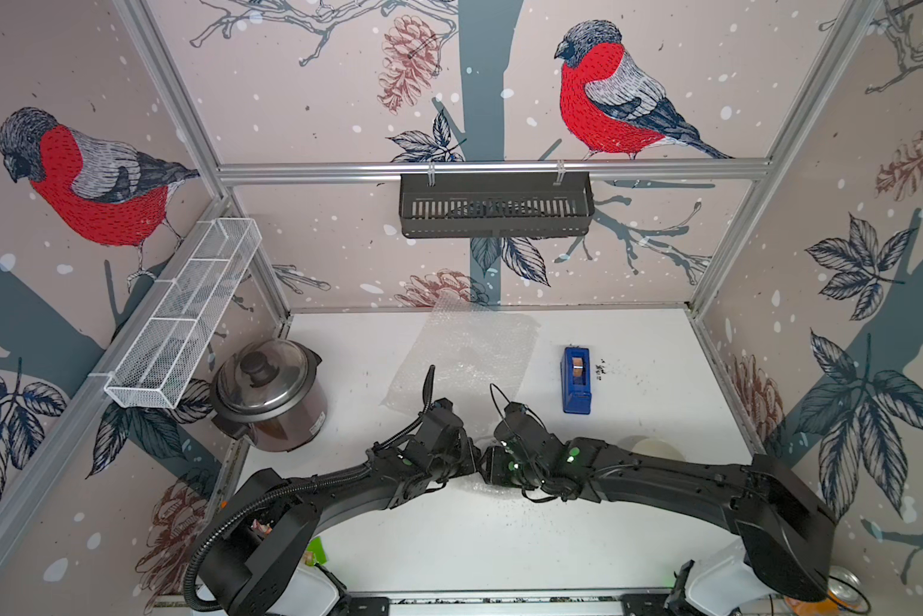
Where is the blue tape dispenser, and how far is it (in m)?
(575, 363), 1.025 m
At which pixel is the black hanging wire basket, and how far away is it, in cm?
(446, 208), 108.6 cm
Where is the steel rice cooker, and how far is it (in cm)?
(271, 390), 85.8 cm
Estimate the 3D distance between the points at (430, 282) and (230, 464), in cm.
67.1
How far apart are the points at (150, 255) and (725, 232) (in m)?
1.26
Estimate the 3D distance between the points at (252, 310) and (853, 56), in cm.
136.9
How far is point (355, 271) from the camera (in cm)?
118.4
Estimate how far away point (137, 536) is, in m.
0.74
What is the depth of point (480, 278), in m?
1.21
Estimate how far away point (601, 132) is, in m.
0.92
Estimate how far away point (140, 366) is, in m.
0.71
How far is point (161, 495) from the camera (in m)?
0.81
